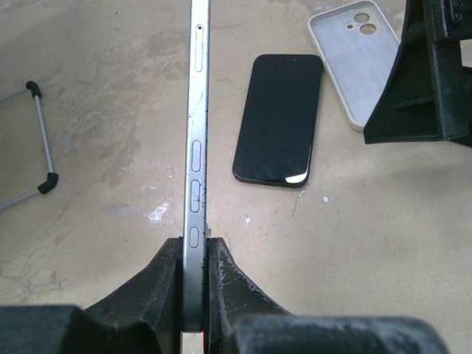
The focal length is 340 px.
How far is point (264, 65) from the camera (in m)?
0.357
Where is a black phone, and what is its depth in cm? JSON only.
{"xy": [274, 143], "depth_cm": 32.2}
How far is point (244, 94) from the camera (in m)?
0.358
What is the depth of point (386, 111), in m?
0.232
